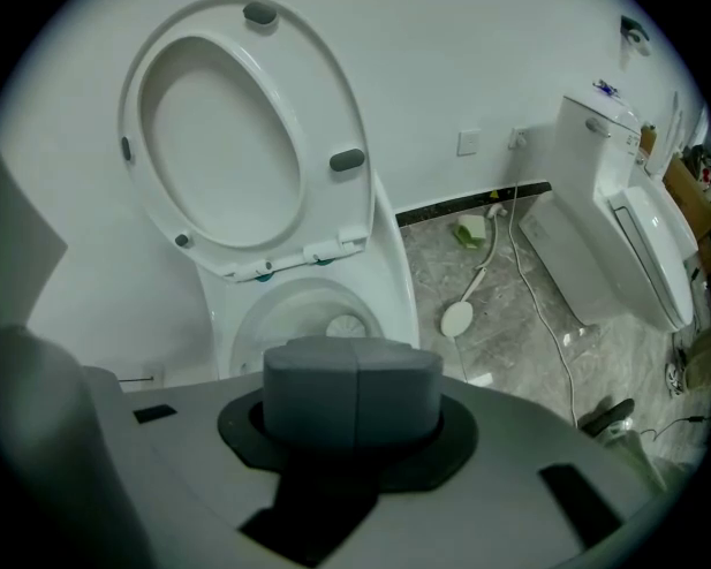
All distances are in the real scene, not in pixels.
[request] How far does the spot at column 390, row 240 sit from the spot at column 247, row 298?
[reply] About 31.3 centimeters, straight-line.
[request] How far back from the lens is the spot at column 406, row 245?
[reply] I'd say 74.7 centimeters.
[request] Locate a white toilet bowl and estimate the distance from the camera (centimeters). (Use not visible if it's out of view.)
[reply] column 401, row 298, 24.9 centimeters
